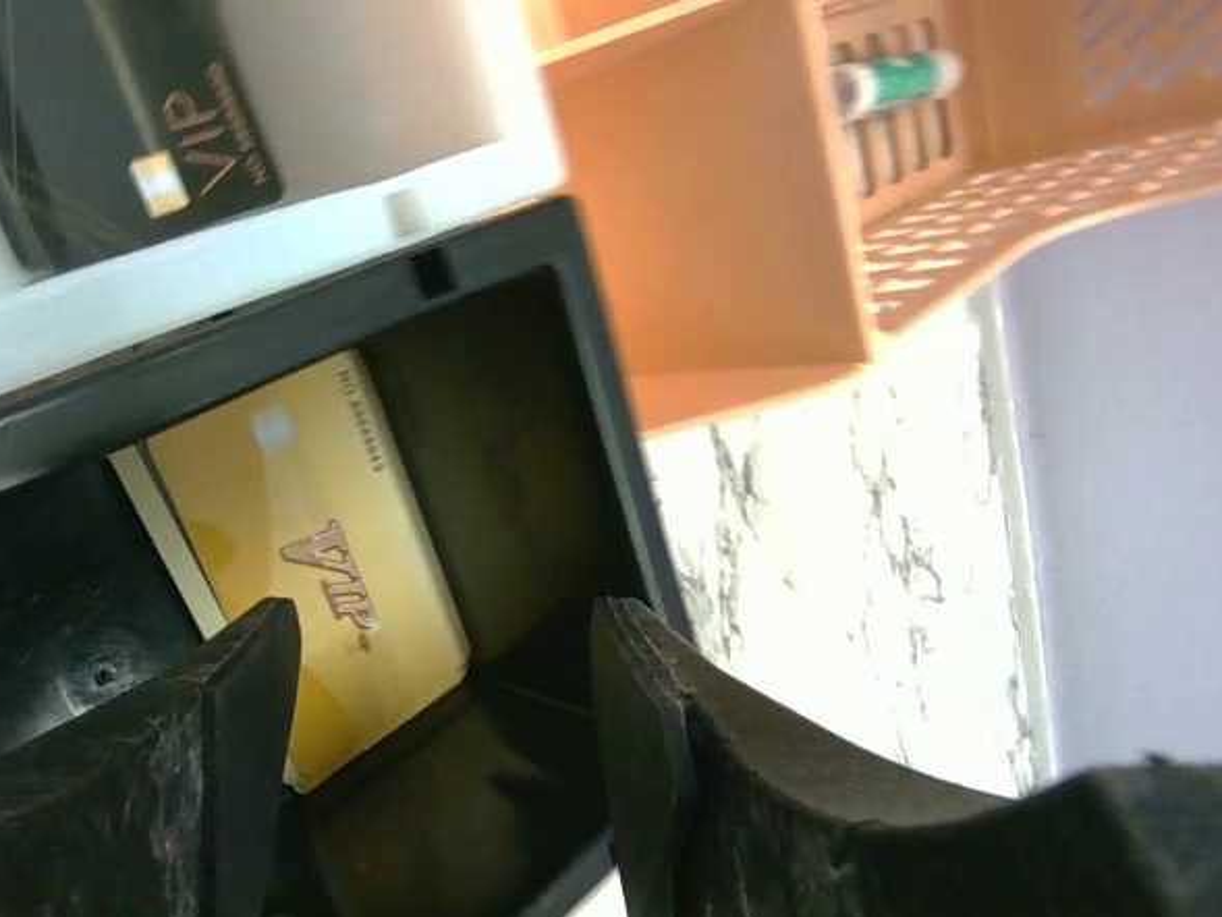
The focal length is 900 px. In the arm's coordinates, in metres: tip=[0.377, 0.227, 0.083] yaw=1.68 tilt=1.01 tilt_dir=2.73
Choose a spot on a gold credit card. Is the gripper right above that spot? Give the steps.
Gold credit card: at (276, 478)
Where the gripper would land: (272, 576)
Error right in the image: about 0.001 m
Error up in the image: about 0.021 m
Image right, in the arm's axes = (cos(yaw), sin(yaw)) = (cos(1.68), sin(1.68)) = (-0.109, 0.994)
Image up, in the arm's axes = (-sin(yaw), cos(yaw)) = (-0.994, -0.109)
Move = error right * image right + error up * image up = 0.001 * (-0.109, 0.994) + 0.021 * (-0.994, -0.109) = (-0.021, -0.001) m
Target = tip + move = (0.377, 0.227) + (-0.021, -0.001) = (0.356, 0.226) m
Length of the move = sqrt((-0.021)^2 + (-0.001)^2) = 0.021 m
Lined up (within 0.02 m)? 0.021 >= 0.02, so no
